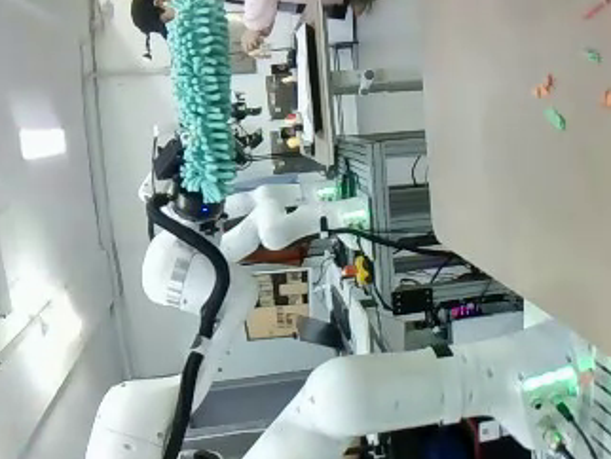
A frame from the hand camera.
<question>From the camera, how far is the surface at 367,450?</question>
<answer>Looking through the camera, the surface at 367,450 is about 277.7 cm away.</answer>
<question>From the camera, how far is the surface at 44,408?</question>
<answer>Looking through the camera, the surface at 44,408 is about 382.6 cm away.</answer>
<question>From the camera, how far is the surface at 27,323?</question>
<answer>Looking through the camera, the surface at 27,323 is about 374.3 cm away.</answer>
<question>From the camera, how far is the surface at 587,63?</question>
<answer>Looking through the camera, the surface at 587,63 is about 54.6 cm away.</answer>
